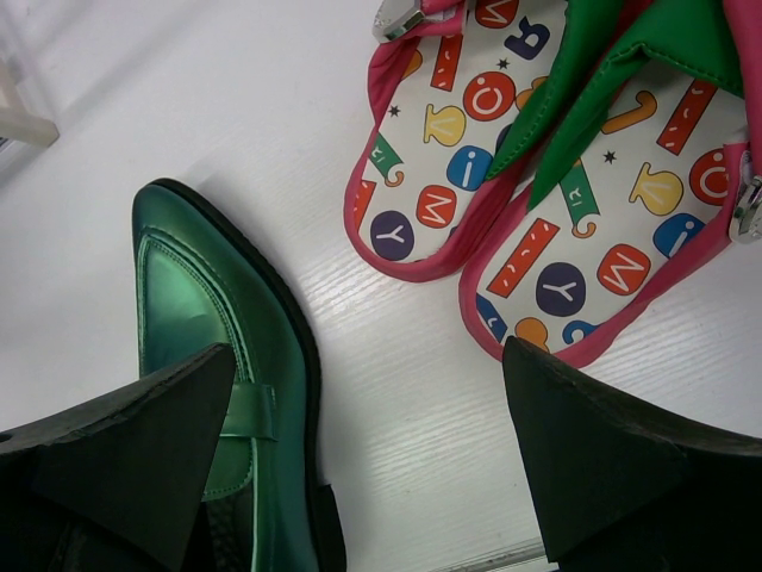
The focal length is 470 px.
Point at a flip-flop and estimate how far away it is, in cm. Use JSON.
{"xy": [625, 209], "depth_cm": 22.0}
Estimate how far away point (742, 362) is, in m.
0.241
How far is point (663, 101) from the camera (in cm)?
21.6
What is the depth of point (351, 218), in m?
0.262
